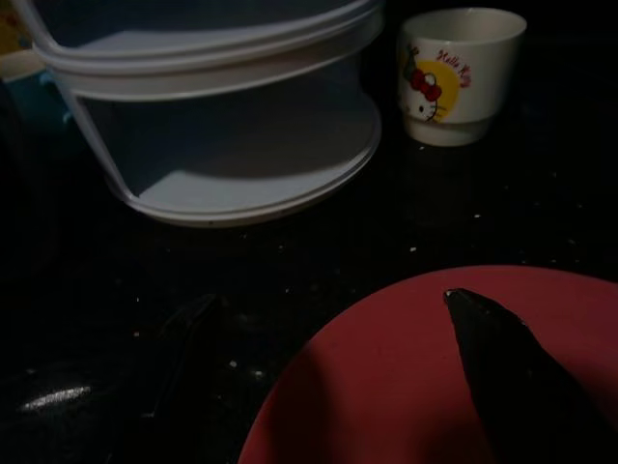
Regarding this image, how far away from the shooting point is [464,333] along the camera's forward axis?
95mm

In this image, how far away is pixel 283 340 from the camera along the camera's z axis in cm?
19.6

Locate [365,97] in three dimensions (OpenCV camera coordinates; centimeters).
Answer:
(4.5, -11.7, 33.5)

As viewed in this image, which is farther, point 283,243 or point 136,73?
point 283,243

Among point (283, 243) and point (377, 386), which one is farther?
point (283, 243)

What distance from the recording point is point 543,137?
0.305 metres

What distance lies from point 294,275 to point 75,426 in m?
0.126

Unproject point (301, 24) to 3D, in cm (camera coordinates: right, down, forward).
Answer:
(-0.6, -10.9, 20.2)

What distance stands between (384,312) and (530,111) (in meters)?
0.264

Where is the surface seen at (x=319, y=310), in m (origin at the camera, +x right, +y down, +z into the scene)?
(0.003, 0.041, 0.208)

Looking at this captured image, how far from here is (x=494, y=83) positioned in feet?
0.882

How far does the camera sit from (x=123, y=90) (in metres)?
0.201

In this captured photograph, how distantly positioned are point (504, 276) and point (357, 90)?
0.222 meters

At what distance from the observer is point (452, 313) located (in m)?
0.102

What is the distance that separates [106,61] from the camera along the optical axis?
0.641 ft

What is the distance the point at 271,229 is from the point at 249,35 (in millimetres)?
117

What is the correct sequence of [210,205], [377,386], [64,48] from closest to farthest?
[377,386]
[64,48]
[210,205]

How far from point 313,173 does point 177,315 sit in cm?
19.5

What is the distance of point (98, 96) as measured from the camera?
20.7cm

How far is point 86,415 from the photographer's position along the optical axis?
0.570 ft

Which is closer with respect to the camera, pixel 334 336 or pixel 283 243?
pixel 334 336

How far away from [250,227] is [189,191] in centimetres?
5.1

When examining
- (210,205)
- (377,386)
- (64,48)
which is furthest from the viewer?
(210,205)
